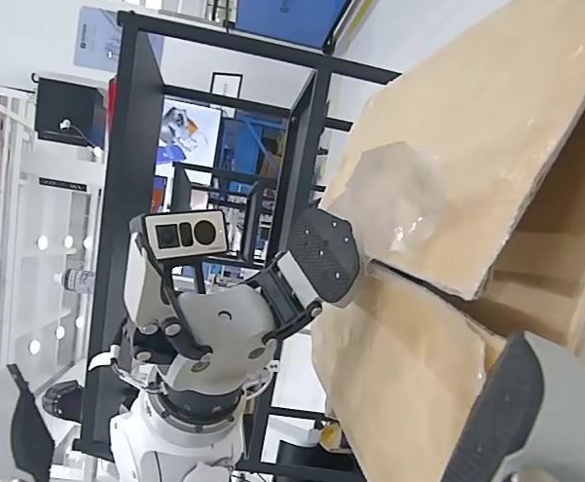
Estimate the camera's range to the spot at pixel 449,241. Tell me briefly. Somewhere near 15.6 cm.
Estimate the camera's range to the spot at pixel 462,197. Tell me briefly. Somewhere near 15.8 cm.
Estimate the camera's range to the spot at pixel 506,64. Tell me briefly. Somewhere near 17.4 cm.
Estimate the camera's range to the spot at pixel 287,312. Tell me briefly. Somewhere near 28.5 cm.
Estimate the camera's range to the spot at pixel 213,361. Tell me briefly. Somewhere near 27.6 cm.
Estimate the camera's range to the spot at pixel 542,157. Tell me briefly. Somewhere near 13.8 cm.
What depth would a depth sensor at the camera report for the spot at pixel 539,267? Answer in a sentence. I'd say 14.7 cm.
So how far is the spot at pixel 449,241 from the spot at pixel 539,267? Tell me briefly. Approximately 2.8 cm.
